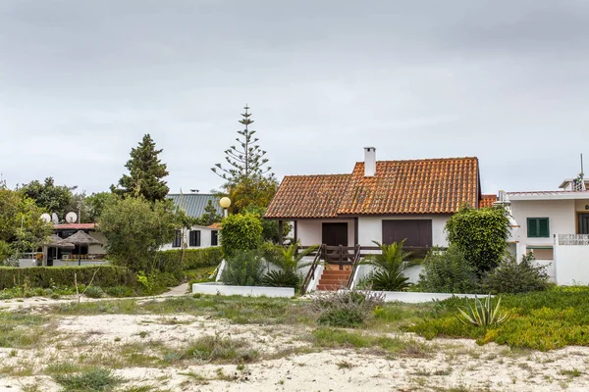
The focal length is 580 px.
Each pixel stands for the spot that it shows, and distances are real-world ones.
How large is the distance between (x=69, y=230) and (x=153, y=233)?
11837 mm

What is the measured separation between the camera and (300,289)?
907 inches

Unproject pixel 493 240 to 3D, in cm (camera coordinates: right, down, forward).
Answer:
(727, 163, 2131)

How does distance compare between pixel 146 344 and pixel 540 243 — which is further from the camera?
pixel 540 243

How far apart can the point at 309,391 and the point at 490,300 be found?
7992 millimetres

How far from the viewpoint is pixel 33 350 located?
38.8ft

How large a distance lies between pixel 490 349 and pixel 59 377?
26.0 ft

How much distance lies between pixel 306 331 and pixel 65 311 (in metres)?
8.37

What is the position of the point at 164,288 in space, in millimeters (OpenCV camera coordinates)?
(-5984, 4268, 26812)

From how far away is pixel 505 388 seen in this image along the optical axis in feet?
28.8

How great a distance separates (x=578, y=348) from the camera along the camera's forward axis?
1117cm

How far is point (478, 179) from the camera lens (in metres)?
28.9

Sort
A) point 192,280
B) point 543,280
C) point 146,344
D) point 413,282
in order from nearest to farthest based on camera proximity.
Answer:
1. point 146,344
2. point 543,280
3. point 413,282
4. point 192,280

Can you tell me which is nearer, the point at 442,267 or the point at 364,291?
the point at 364,291

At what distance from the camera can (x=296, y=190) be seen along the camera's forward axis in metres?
31.1

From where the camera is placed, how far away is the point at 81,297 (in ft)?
73.0

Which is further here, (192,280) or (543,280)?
(192,280)

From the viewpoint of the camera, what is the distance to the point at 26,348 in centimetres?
1203

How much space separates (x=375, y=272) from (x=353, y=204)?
15.7 ft

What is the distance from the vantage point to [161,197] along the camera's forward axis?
45594mm

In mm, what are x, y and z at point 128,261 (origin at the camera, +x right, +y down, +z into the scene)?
(-7691, 3017, 26938)

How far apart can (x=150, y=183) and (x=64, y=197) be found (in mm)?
10775

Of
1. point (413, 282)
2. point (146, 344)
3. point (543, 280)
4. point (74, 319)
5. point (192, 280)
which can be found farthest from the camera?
point (192, 280)
